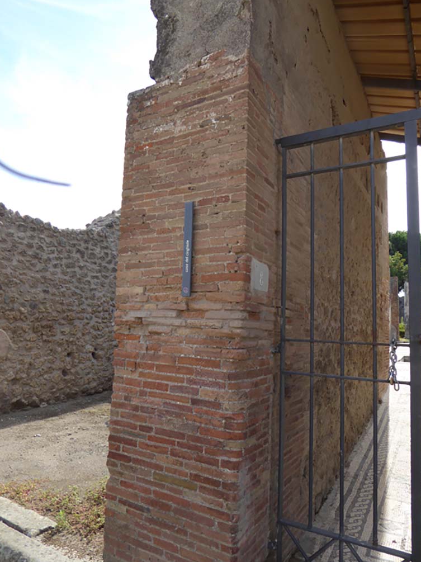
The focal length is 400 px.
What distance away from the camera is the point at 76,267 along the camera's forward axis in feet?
24.5

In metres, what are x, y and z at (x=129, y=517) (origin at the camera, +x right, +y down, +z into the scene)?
(-0.53, 1.56, 2.62)

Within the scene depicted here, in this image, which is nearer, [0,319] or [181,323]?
[181,323]

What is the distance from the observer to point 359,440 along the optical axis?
5.49 m

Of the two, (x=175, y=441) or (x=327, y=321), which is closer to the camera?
(x=175, y=441)

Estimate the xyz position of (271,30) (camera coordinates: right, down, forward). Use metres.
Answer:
(0.44, -1.80, 2.86)

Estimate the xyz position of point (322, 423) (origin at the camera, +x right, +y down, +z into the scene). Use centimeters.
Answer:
(108, 138, 385)

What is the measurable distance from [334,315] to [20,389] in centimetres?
503

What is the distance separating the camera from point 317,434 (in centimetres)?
367

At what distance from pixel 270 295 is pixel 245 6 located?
191cm

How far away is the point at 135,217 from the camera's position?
2.86 meters

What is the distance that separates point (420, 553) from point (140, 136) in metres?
3.18

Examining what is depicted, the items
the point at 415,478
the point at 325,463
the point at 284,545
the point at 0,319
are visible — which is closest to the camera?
the point at 415,478

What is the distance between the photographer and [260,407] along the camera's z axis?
255cm

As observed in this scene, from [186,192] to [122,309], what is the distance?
36.9 inches

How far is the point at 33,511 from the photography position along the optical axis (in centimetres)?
323

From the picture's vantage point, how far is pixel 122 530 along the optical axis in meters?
2.63

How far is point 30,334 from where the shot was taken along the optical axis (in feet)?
21.4

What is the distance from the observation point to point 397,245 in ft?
126

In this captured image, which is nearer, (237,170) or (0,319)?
(237,170)

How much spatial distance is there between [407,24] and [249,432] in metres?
4.58

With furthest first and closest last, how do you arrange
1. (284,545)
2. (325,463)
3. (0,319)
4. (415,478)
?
1. (0,319)
2. (325,463)
3. (284,545)
4. (415,478)

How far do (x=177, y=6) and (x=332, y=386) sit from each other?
12.2ft
